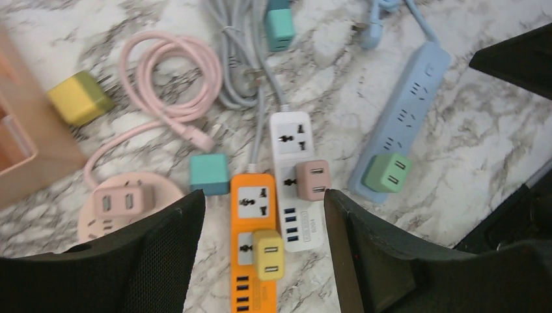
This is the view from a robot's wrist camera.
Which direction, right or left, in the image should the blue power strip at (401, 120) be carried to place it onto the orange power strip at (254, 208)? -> Left
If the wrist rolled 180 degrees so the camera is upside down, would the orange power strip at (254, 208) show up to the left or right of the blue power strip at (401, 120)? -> Right
